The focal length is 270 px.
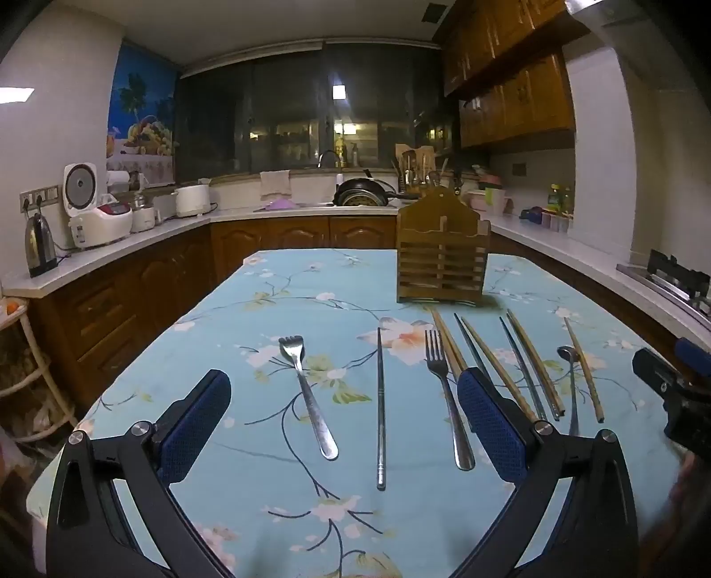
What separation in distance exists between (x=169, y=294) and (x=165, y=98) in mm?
1796

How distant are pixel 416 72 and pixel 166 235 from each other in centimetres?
212.1

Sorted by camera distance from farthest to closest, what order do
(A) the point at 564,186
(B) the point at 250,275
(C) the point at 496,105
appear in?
(C) the point at 496,105 > (A) the point at 564,186 > (B) the point at 250,275

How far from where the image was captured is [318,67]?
5.379 ft

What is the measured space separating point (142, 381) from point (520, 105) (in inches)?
64.43

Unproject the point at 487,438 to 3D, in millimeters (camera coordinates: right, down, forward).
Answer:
(50, 50, 74)

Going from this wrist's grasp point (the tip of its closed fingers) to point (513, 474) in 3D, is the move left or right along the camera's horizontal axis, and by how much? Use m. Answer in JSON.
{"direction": "right", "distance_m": 0.049}

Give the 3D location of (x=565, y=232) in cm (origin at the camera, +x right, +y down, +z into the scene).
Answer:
(96.7, -26.0, 87.4)

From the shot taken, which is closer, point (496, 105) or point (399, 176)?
point (496, 105)

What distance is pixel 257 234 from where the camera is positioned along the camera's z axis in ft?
4.741

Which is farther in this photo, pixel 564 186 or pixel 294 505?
pixel 564 186

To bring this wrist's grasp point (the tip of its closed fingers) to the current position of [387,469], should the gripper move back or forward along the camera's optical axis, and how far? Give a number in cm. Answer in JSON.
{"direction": "forward", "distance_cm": 3.0}

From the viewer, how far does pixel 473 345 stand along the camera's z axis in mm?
302

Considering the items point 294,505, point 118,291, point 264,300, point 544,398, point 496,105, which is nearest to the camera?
point 294,505

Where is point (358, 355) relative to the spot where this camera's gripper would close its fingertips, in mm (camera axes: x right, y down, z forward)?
(19, 34, 165)

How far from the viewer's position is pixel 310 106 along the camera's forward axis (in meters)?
1.768

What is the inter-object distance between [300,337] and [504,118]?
156.8 centimetres

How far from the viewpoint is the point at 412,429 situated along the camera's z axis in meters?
0.195

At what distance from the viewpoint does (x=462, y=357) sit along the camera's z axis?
282mm

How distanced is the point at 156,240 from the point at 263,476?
3.760 ft

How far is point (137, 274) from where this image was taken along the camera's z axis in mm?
862

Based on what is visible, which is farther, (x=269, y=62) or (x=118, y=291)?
(x=269, y=62)

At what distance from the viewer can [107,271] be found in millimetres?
691

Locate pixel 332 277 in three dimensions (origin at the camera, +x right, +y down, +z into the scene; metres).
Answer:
(-0.018, -0.029, 0.534)

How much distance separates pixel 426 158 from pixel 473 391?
1815 millimetres

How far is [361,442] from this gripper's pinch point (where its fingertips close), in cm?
9.8

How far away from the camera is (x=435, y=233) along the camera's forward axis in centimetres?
37.8
